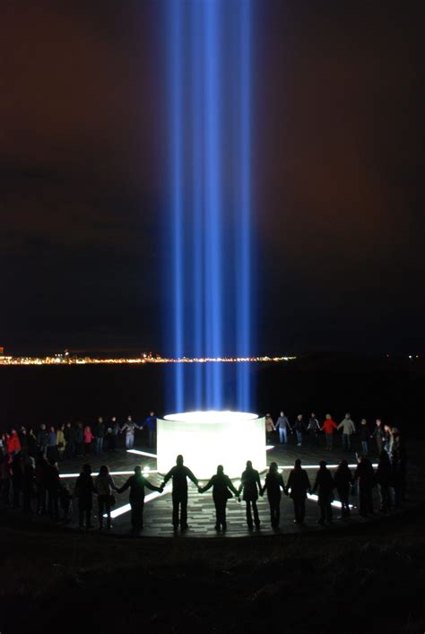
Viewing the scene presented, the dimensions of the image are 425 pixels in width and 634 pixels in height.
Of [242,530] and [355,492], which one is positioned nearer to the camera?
[242,530]

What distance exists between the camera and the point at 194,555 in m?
8.60

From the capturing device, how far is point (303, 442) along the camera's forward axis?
25.1 m

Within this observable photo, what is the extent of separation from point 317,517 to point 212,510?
2.49m

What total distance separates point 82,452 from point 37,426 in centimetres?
2849

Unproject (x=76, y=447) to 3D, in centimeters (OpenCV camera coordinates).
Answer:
(-518, 499, 2239)

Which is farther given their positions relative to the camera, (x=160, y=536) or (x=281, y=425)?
(x=281, y=425)

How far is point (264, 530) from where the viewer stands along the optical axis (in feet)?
39.7

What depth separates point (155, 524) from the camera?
42.2 feet

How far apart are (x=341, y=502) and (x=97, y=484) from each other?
18.0ft

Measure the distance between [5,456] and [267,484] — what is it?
290 inches

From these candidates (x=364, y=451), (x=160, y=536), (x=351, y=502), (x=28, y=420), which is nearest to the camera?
(x=160, y=536)

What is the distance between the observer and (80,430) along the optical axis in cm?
2256

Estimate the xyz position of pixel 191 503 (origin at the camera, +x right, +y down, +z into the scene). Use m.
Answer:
(-0.52, 4.64, 14.59)

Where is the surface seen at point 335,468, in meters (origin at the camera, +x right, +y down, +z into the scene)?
(3.97, 4.88, 18.89)

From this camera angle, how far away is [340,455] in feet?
70.4

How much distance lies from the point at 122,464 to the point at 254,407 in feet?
177

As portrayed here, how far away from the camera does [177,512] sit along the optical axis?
473 inches

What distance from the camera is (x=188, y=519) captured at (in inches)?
516

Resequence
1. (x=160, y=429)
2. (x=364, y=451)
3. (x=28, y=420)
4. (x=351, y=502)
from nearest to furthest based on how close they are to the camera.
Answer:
(x=351, y=502) < (x=160, y=429) < (x=364, y=451) < (x=28, y=420)

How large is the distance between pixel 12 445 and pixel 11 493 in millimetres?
2460

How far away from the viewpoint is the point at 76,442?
22312mm

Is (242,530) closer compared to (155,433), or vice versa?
(242,530)
